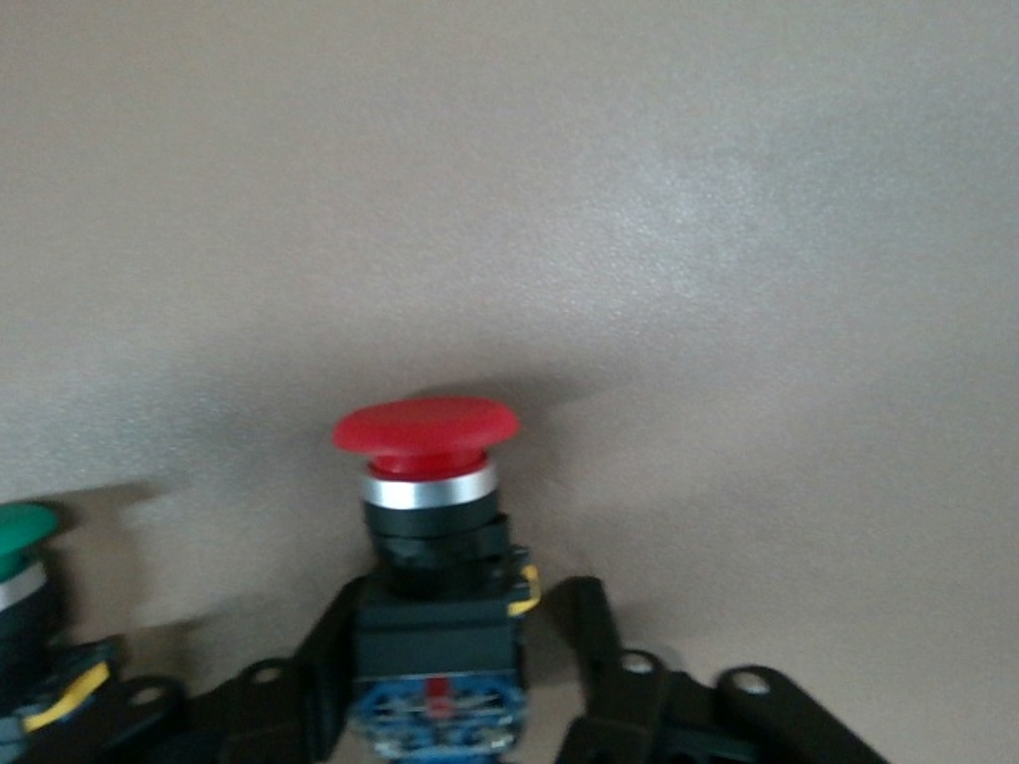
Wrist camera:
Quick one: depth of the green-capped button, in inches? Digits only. 5.6
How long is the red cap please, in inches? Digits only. 1.5
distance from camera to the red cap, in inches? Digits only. 5.0
